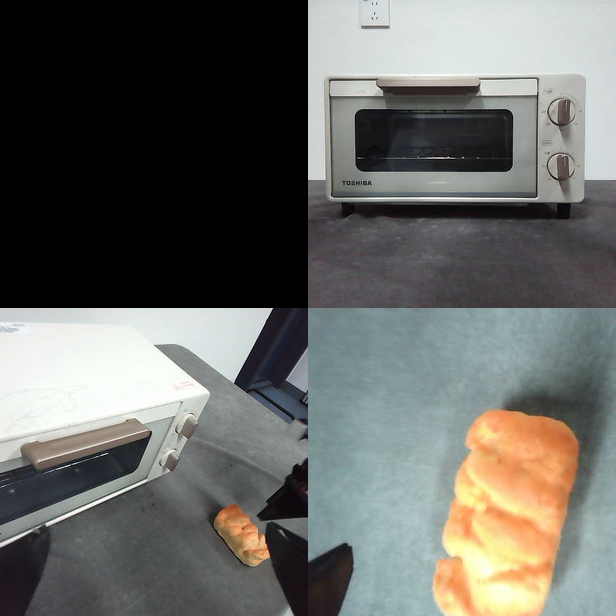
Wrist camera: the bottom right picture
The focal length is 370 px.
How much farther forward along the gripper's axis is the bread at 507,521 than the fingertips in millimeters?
36 mm
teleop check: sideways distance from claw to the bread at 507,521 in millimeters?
7 mm right
